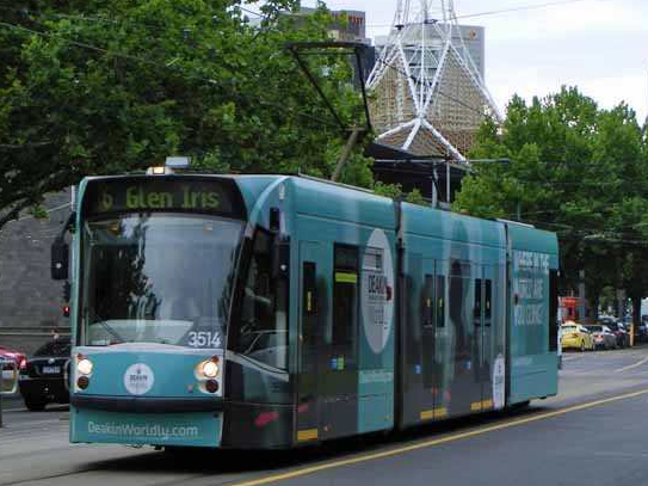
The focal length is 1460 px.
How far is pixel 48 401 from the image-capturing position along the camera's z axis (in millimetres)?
28185

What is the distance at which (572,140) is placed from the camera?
252ft

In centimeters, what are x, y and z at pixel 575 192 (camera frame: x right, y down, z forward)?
(1339, -266, 7801)

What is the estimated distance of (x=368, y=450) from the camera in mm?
16915

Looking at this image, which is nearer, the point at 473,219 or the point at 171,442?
the point at 171,442

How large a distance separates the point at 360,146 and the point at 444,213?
20.6m

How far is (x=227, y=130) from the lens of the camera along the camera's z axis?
33.0m

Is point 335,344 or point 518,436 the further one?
point 518,436

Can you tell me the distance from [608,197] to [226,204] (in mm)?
66383

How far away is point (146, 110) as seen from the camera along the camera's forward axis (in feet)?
102

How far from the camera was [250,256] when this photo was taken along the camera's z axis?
46.4 feet

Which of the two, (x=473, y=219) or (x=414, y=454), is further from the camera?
(x=473, y=219)

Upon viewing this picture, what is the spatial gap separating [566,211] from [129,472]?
63.6 m

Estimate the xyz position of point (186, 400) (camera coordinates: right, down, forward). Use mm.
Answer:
(-1288, 1478, 13732)

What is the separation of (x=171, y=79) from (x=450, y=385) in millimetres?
14543

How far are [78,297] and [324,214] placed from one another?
2818 millimetres

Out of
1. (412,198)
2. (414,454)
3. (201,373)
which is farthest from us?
(412,198)

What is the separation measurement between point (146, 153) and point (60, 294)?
34085mm

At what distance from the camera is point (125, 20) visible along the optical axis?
103ft

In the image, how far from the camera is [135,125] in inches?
1228

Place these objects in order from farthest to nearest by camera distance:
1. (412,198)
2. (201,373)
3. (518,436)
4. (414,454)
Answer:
(412,198) → (518,436) → (414,454) → (201,373)

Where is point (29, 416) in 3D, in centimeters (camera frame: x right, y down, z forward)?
(-525, 308, 2606)

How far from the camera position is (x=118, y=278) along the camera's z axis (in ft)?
46.5
